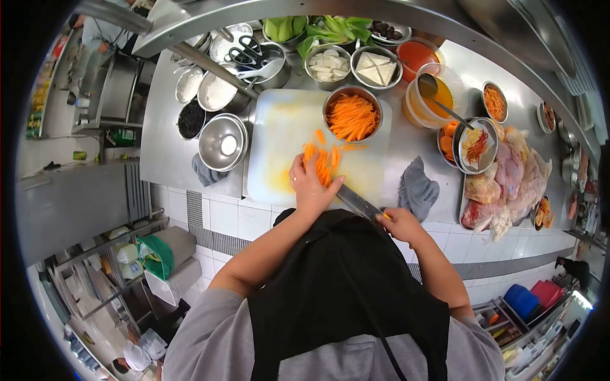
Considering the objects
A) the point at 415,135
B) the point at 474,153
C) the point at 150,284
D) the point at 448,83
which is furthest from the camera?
the point at 150,284

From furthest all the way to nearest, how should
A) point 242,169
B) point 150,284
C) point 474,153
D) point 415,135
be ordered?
point 150,284 > point 242,169 > point 415,135 > point 474,153

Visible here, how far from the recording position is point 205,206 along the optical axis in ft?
5.169

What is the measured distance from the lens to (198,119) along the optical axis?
50.9 cm

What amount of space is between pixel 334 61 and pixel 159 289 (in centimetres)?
217.8

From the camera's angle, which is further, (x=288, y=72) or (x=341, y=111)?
(x=288, y=72)

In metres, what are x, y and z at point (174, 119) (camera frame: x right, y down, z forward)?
(-0.565, -0.274, 0.600)

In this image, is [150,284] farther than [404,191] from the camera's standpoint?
Yes

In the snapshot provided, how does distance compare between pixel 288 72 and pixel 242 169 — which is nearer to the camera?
pixel 288 72

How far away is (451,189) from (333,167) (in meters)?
0.397

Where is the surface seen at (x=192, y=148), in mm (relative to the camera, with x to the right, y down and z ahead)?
(-453, -148, 615)

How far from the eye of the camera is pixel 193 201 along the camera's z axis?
156.8cm

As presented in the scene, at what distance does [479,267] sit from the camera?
1.415 metres

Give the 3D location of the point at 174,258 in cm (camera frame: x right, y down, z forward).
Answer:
(-119.8, 59.9, 126.7)

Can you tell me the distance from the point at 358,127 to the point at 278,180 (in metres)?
0.271

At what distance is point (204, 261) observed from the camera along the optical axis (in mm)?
1660

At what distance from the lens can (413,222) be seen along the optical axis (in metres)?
0.460

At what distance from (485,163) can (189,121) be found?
905mm

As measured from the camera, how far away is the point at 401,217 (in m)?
0.472

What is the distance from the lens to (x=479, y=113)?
498 mm

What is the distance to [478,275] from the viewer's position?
1.417 m

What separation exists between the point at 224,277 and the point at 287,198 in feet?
0.994

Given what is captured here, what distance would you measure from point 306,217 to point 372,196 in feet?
0.662
